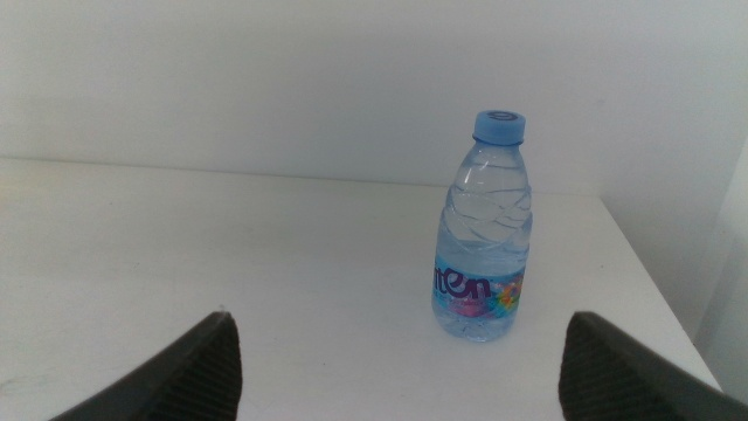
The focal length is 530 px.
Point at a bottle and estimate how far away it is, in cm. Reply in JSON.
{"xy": [486, 215], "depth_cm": 34.7}
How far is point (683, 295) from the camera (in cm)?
68.4
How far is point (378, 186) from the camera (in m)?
0.651
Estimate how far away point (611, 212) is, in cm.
64.7
